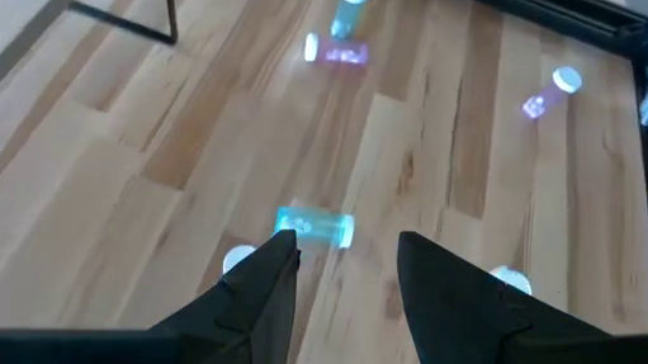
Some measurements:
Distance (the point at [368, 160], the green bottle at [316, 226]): 8.9 centimeters
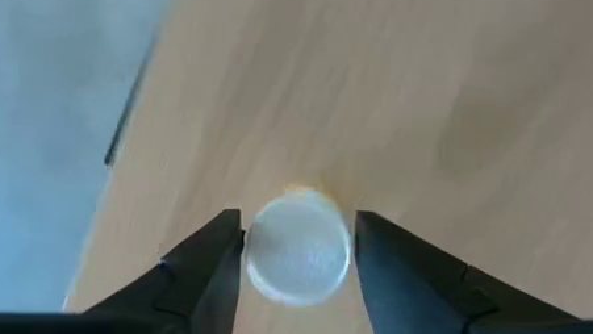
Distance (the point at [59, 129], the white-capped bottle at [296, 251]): 127.9 centimeters
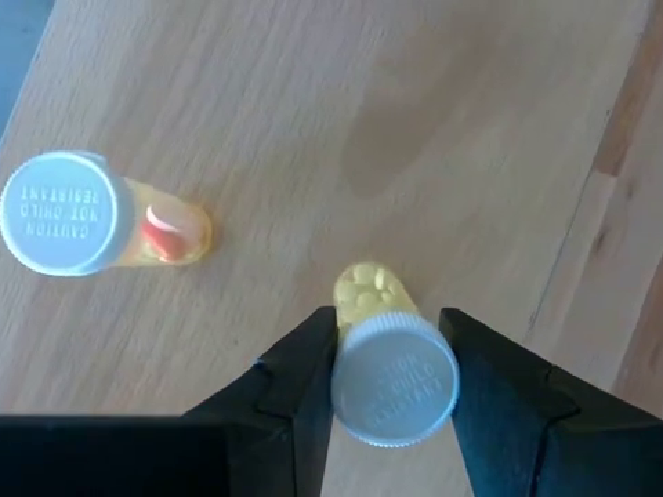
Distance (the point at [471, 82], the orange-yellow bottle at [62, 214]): 12.4 centimeters
